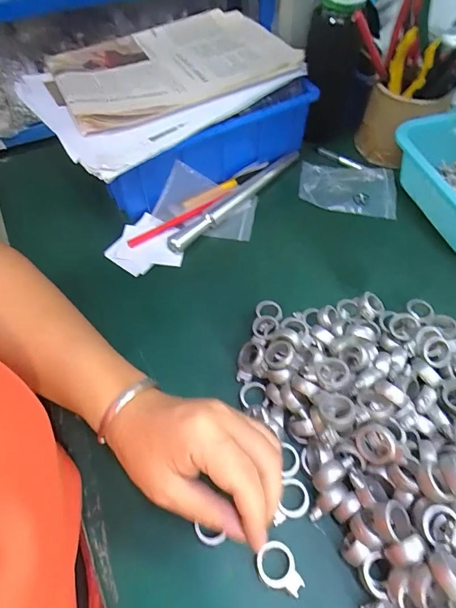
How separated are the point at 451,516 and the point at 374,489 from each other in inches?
2.00

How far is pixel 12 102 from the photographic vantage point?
85.01 inches

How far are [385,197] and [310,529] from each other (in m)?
0.382

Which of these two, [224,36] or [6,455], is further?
[224,36]

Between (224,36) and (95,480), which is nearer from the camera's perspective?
(95,480)

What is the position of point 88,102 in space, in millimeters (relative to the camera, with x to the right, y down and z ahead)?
(-159, -228, 419)

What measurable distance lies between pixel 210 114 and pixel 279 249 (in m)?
0.175

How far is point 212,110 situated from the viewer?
1.404 feet

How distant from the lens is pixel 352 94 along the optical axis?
1.687 feet

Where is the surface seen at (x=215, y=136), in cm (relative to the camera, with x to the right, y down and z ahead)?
(-1.4, -19.3, 42.7)

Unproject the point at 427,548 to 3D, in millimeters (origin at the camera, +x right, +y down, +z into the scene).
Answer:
(125, 153, 232)

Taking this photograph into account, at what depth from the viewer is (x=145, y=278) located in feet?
1.366

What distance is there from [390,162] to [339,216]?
4.91 inches

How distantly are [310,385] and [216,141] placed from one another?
0.984 ft

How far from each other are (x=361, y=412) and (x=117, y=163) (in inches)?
13.20

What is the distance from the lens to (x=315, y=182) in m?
0.476

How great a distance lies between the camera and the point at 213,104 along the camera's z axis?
43.3 cm

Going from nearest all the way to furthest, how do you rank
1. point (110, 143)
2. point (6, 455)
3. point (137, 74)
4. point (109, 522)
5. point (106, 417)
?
point (6, 455) → point (106, 417) → point (109, 522) → point (110, 143) → point (137, 74)

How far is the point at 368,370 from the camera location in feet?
0.971

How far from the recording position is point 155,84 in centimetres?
44.9

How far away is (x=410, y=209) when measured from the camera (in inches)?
18.04

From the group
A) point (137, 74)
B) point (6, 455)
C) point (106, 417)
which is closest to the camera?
point (6, 455)

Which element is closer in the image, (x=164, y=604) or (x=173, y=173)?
(x=164, y=604)
